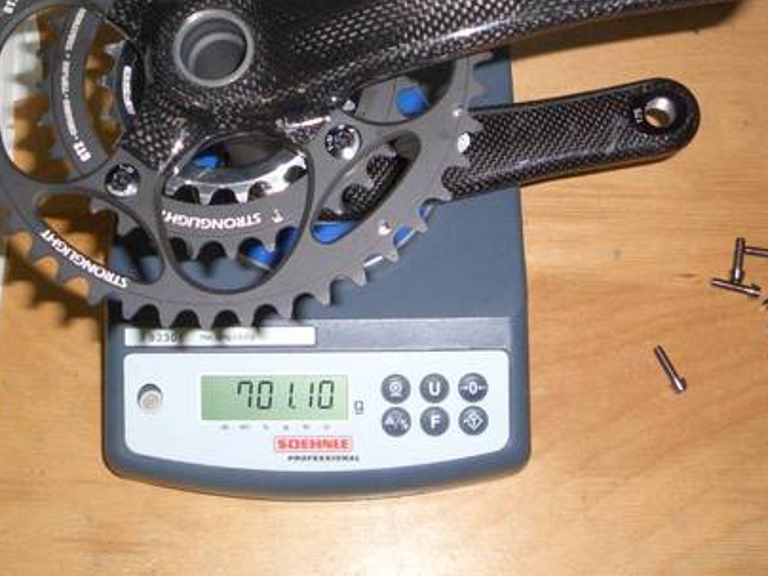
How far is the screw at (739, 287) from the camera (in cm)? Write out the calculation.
Edge pixels: (710, 284), (761, 292)
Physical size ≈ 2.6 cm
Size in the image = sqrt((761 - 710)^2 + (292 - 284)^2) = 52 px
Focal length ≈ 1180 px
Distance = focal length * physical size / size in the image = 1180 * 2.6 / 52 = 59.0 cm
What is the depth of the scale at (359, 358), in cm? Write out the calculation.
Edge pixels: (101, 385), (529, 330)
Physical size ≈ 20.6 cm
Size in the image = sqrt((529 - 101)^2 + (385 - 330)^2) = 432 px
Distance = focal length * physical size / size in the image = 1180 * 20.6 / 432 = 56.3 cm
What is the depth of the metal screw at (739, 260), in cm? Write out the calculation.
Edge pixels: (740, 237), (736, 283)
Physical size ≈ 2.4 cm
Size in the image = sqrt((740 - 736)^2 + (283 - 237)^2) = 46 px
Distance = focal length * physical size / size in the image = 1180 * 2.4 / 46 = 61.6 cm
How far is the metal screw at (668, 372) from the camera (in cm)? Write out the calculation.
Edge pixels: (657, 345), (683, 392)
Physical size ≈ 2.6 cm
Size in the image = sqrt((683 - 657)^2 + (392 - 345)^2) = 54 px
Distance = focal length * physical size / size in the image = 1180 * 2.6 / 54 = 56.8 cm
